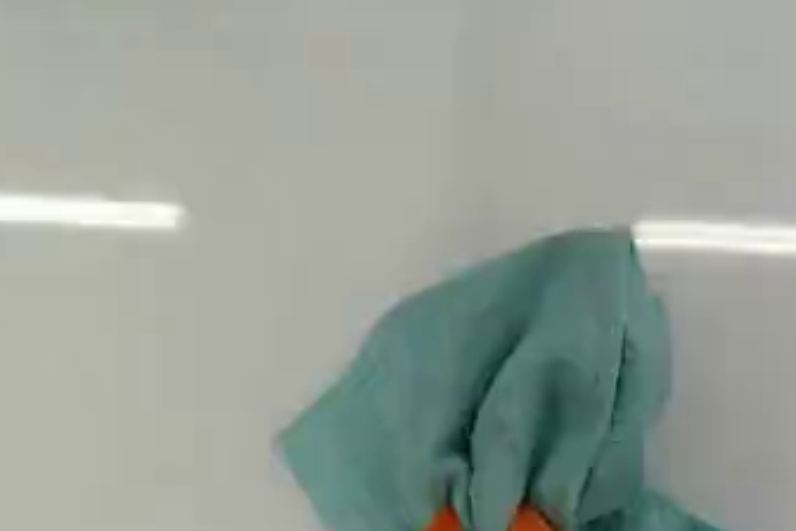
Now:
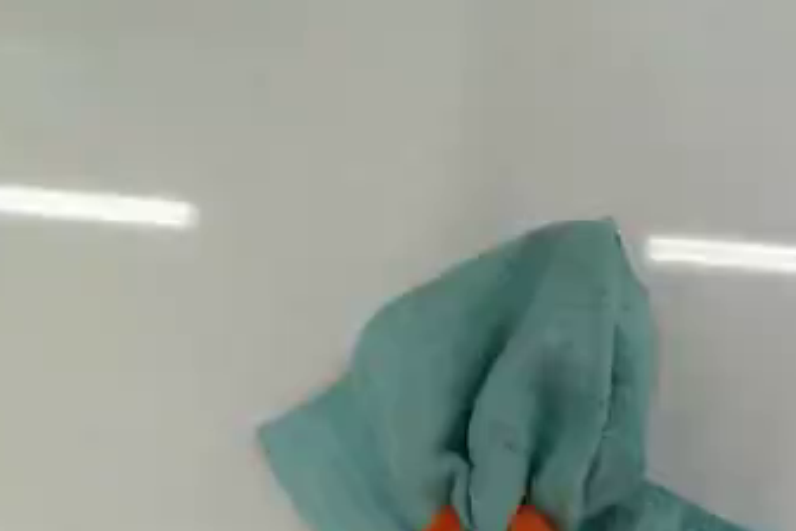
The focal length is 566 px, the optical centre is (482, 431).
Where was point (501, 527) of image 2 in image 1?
moved
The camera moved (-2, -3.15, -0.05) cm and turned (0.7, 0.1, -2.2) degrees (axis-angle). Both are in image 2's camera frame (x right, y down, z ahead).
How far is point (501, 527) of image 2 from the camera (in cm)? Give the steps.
Same point in image 1: it moved, so can't triangulate
Depth ≈ 14.7 cm
